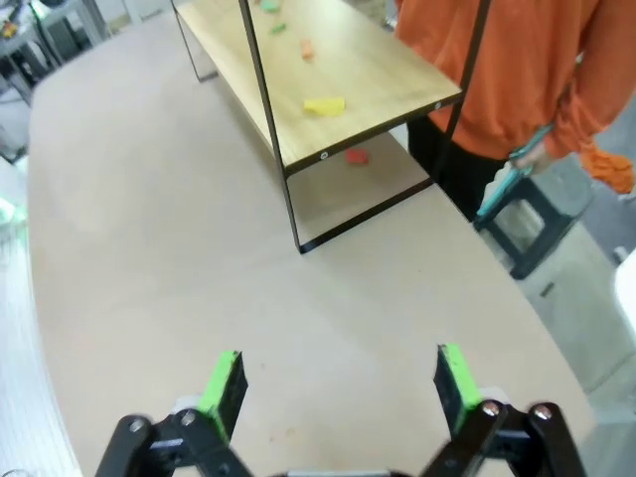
the yellow scrap range from camera (mm): 312
farther target (the point at (x=401, y=210), the shelf at (x=368, y=80)): point at (x=401, y=210)
can pixel: not in frame
